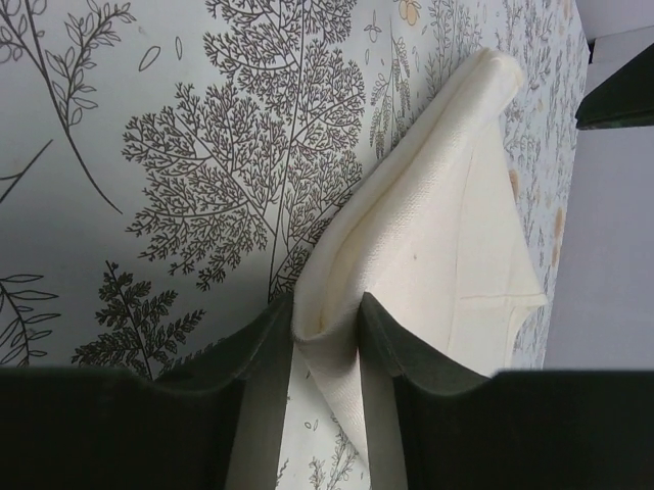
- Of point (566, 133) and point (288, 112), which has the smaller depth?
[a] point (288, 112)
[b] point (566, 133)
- [a] point (288, 112)
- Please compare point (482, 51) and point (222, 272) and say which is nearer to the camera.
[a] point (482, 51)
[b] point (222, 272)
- [b] point (222, 272)
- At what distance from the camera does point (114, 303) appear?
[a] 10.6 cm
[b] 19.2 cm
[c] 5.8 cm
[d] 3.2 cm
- [a] 10.6 cm
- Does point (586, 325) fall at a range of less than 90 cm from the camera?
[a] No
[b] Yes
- [b] Yes
